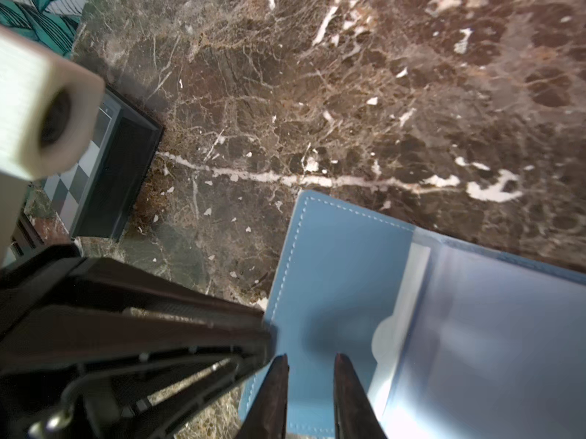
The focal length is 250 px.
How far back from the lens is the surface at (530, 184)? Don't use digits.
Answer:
Ten centimetres.
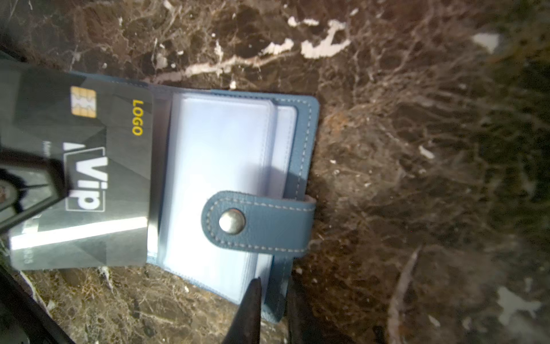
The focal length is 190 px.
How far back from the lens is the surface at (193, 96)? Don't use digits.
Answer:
Ten centimetres.
